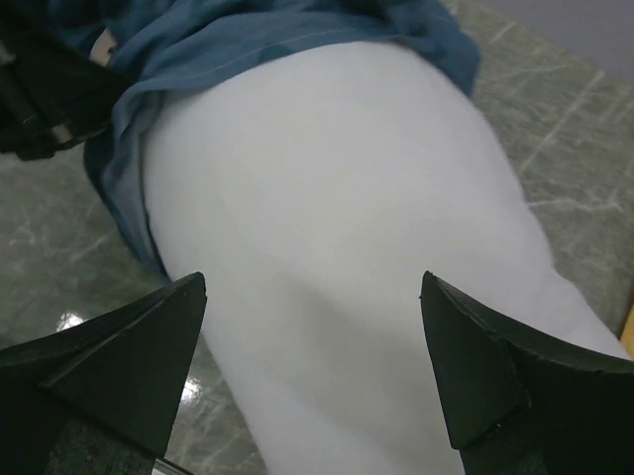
The bunched pillowcase at <248, 40>: less than 0.1 metres from camera? Yes or no?
no
Which one is more distant from the lens: pixel <183, 63> or pixel <559, 345>?
pixel <183, 63>
Compute the norm of the vector from the bunched pillowcase at <248, 40> to the bare pillow at <337, 198>.
~0.119 metres
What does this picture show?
A white pillow with bunched blue fabric at one end hangs above a grey tiled floor, with dark gripper fingers at the edges of the view.
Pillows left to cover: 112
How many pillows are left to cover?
There are 112 pillows left to cover.
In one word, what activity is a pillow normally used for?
Sleeping
Range to pixel <411, 76>?
~0.276 metres
